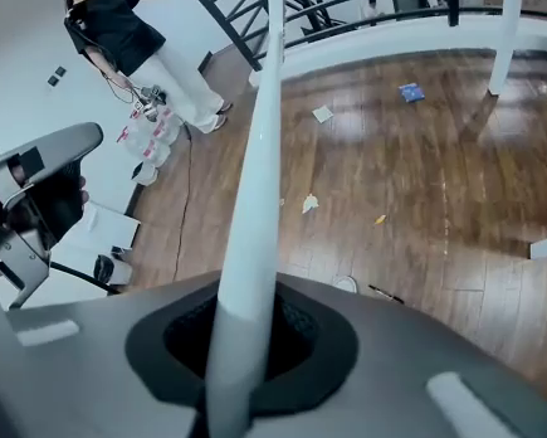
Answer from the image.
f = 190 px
Question: Let me know how far beyond the black pen located at (386, 295) point (152, 97) sits along the viewing direction. [m]
Answer: 0.30

Question: Let me know how far beyond point (347, 59) point (101, 224) sits along the viewing direction. [m]
Answer: 0.36

Question: Checking: how far is point (126, 181) from my camera right now? [m]
Answer: 1.63

Question: Please tell me the depth of point (110, 113) as seen from the camera. [m]
Answer: 1.30

Question: For this image, is point (150, 219) less than 0.7 m away from the camera? Yes or no?
Answer: no

Question: Checking: how far is point (115, 196) from my camera right now? [m]
Answer: 1.57

Question: distance point (126, 181) and the black pen located at (386, 295)
[m]
Answer: 2.27

